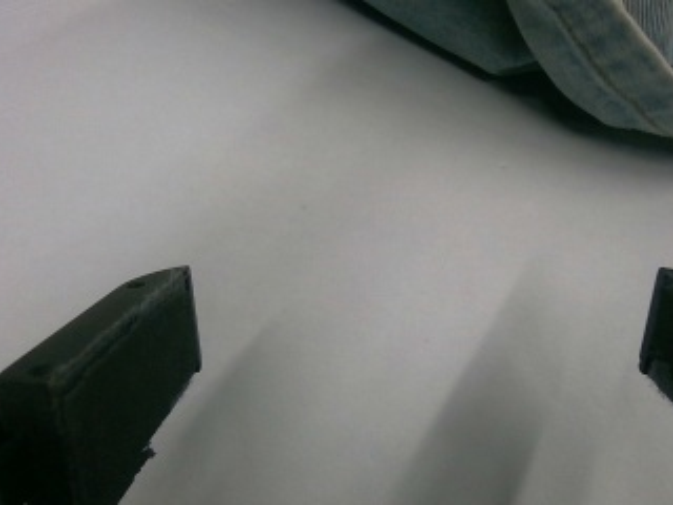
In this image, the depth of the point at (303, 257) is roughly 13.3 centimetres.
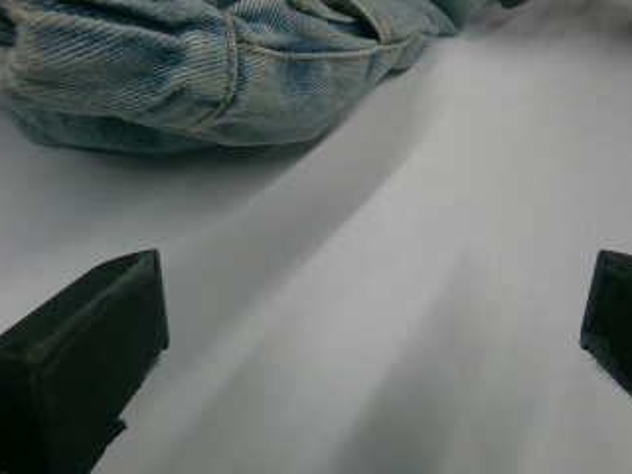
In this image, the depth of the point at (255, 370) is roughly 12.7 centimetres.
